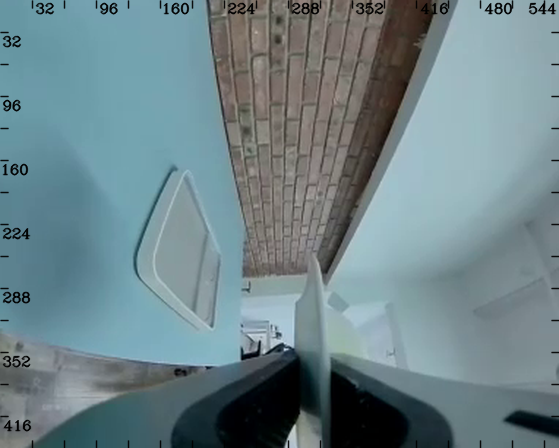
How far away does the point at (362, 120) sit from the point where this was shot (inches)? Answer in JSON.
{"value_in": 33.9}
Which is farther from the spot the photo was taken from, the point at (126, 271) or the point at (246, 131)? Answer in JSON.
{"value": "point at (246, 131)"}
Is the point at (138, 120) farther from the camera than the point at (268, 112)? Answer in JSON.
{"value": false}
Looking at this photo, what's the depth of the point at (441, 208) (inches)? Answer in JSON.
{"value_in": 44.6}
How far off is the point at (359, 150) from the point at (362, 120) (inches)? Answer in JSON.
{"value_in": 6.2}
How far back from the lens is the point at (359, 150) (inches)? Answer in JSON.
{"value_in": 38.8}
